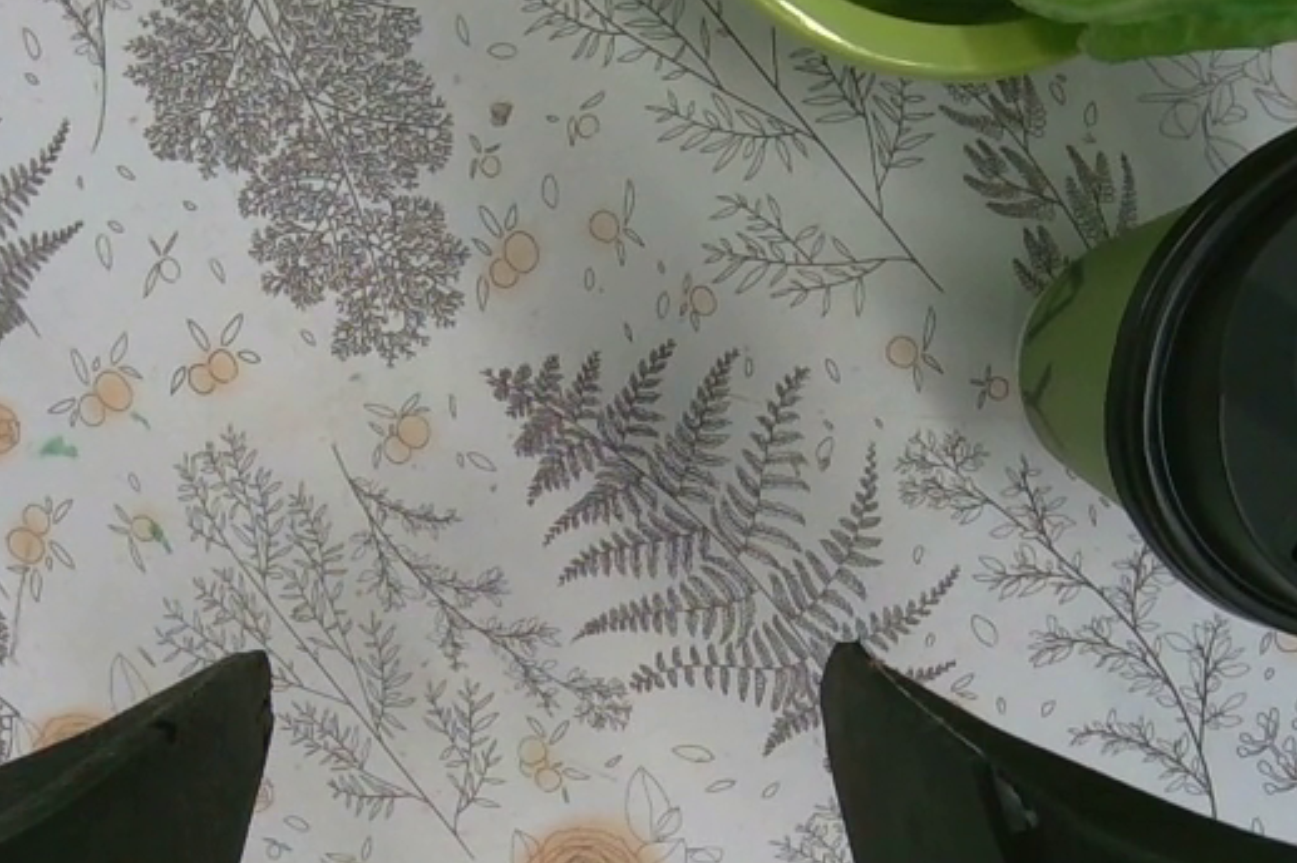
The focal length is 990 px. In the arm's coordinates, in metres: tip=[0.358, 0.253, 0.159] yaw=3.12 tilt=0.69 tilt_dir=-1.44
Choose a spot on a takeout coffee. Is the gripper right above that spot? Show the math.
Takeout coffee: pixel (1228, 412)
Where the gripper would land: (613, 521)
Offset right in the picture ≈ 0.102 m
Offset up in the picture ≈ 0.039 m
Picture right, in the arm's axes = (cos(yaw), sin(yaw)) = (cos(3.12), sin(3.12)) = (-1.000, 0.022)
Picture up, in the arm's axes = (-sin(yaw), cos(yaw)) = (-0.022, -1.000)
Move = offset right × picture right + offset up × picture up = 0.102 × (-1.000, 0.022) + 0.039 × (-0.022, -1.000) = (-0.103, -0.037) m
New position = tip + move = (0.358, 0.253) + (-0.103, -0.037) = (0.255, 0.216) m
Distance to move = √((-0.103)² + (-0.037)²) = 0.109 m
Lined up (within 0.02 m)? 0.109 ≥ 0.02, so no
